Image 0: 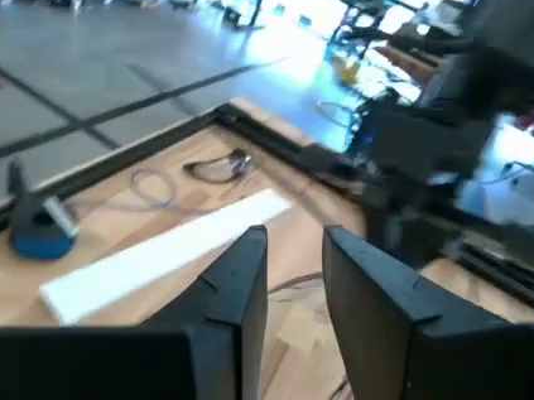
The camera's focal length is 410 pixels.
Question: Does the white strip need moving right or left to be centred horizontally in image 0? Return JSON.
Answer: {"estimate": "right"}

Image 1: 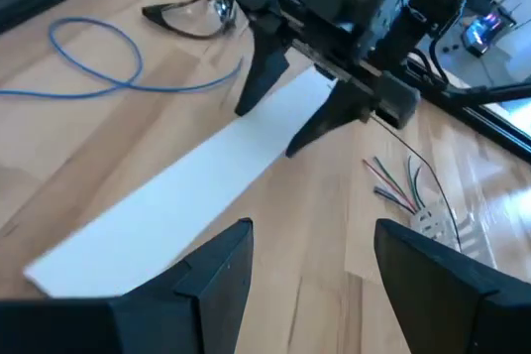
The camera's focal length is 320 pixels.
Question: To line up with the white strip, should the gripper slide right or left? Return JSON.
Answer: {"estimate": "left"}

